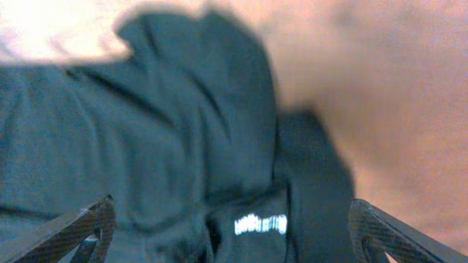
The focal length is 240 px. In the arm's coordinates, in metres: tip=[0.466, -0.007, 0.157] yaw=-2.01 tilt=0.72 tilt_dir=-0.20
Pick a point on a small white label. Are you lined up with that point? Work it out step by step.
Small white label: at (251, 223)
Going straight down, the gripper lands at: (263, 204)
Offset right in the image ≈ -0.014 m
Offset up in the image ≈ -0.020 m
Image right, in the arm's axes = (cos(yaw), sin(yaw)) = (cos(-2.01), sin(-2.01)) = (-0.425, -0.905)
Image up, in the arm's axes = (-sin(yaw), cos(yaw)) = (0.905, -0.425)
Move = offset right × image right + offset up × image up = -0.014 × (-0.425, -0.905) + (-0.020) × (0.905, -0.425) = (-0.012, 0.021) m
New position = tip + move = (0.466, -0.007) + (-0.012, 0.021) = (0.454, 0.014) m
Distance to move = √((-0.012)² + 0.021²) = 0.024 m
Lined up (within 0.02 m)? 0.024 ≥ 0.02, so no
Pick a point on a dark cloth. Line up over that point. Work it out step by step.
Dark cloth: at (151, 128)
Going straight down, the gripper lands at: (263, 204)
Offset right in the image ≈ -0.140 m
Offset up in the image ≈ 0.091 m
Image right, in the arm's axes = (cos(yaw), sin(yaw)) = (cos(-2.01), sin(-2.01)) = (-0.425, -0.905)
Image up, in the arm's axes = (-sin(yaw), cos(yaw)) = (0.905, -0.425)
Move = offset right × image right + offset up × image up = -0.140 × (-0.425, -0.905) + 0.091 × (0.905, -0.425) = (0.142, 0.088) m
New position = tip + move = (0.466, -0.007) + (0.142, 0.088) = (0.608, 0.081) m
Distance to move = √(0.142² + 0.088²) = 0.167 m
Lined up already (within 0.02 m)? 0.167 ≥ 0.02, so no
